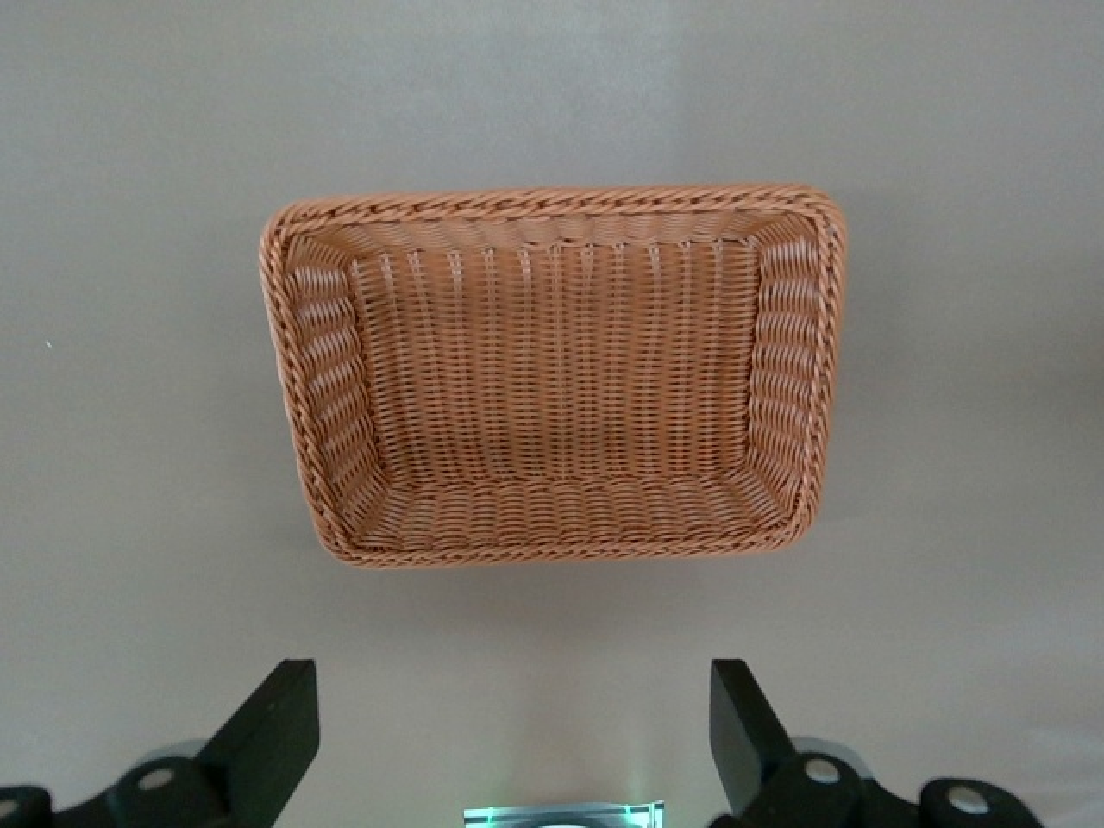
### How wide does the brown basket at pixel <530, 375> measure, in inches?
9.4 inches wide.

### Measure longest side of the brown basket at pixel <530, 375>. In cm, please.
It measures roughly 34.0 centimeters.

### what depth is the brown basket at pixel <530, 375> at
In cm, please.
Its depth is about 47.3 centimeters.

